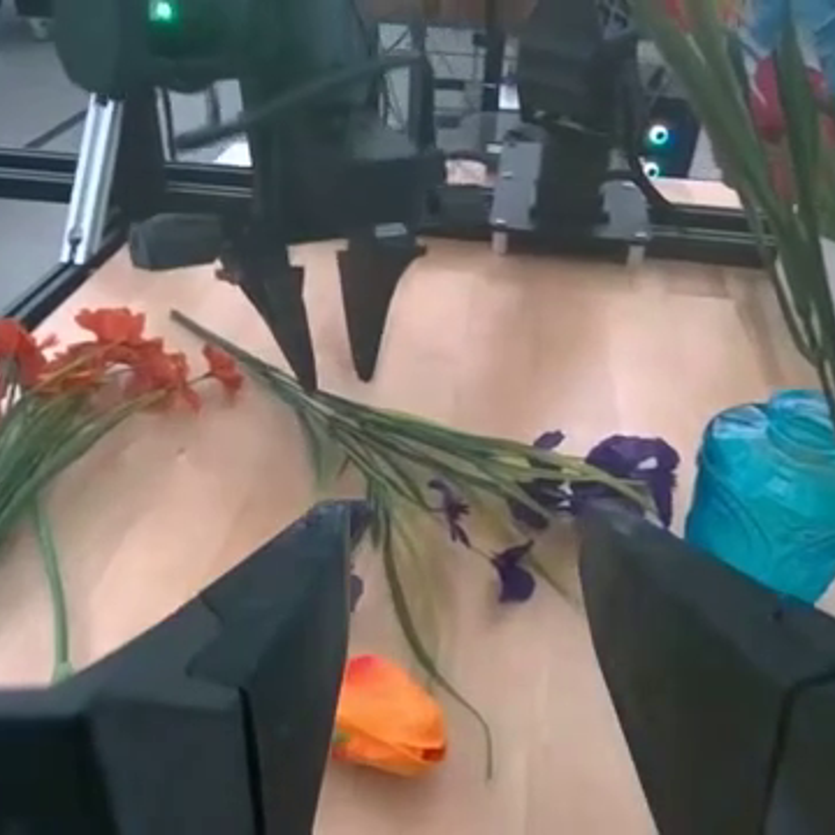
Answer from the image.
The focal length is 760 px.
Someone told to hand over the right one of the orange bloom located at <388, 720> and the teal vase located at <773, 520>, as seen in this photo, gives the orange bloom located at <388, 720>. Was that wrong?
yes
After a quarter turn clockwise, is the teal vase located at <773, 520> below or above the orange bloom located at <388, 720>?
below
